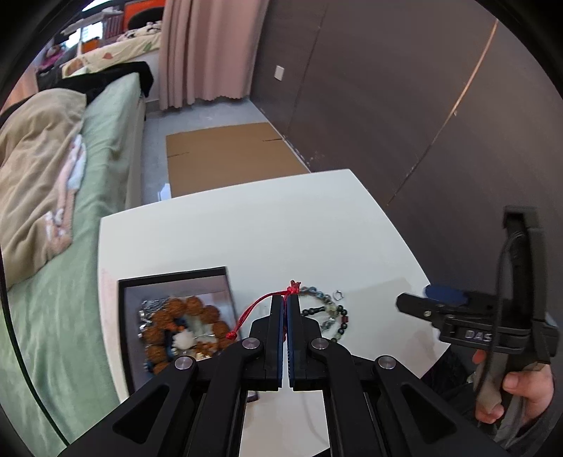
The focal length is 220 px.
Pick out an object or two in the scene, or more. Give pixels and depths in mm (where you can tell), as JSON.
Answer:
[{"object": "box", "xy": [123, 316], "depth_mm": 142}, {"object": "brown bead bracelet", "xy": [183, 329]}]

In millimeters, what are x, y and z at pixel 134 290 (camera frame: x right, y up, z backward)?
(-137, -43, -163)

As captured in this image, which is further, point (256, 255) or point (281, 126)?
point (281, 126)

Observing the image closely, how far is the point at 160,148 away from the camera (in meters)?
0.976

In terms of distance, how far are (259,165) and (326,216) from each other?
817 millimetres

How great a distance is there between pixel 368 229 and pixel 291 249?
0.440ft

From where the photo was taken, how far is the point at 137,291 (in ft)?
0.539

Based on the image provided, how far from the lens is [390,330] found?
0.237m

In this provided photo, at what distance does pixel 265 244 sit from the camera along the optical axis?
270 mm

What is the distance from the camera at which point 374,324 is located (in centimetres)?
23.9

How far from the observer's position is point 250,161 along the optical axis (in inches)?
40.59

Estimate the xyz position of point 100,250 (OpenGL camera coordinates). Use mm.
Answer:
(-239, -8, -209)

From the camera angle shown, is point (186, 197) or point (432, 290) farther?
point (186, 197)

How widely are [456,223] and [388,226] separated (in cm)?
36.5

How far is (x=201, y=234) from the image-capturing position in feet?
0.849

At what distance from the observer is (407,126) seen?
531mm

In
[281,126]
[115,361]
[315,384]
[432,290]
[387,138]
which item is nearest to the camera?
[315,384]

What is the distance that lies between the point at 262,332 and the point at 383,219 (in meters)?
0.314
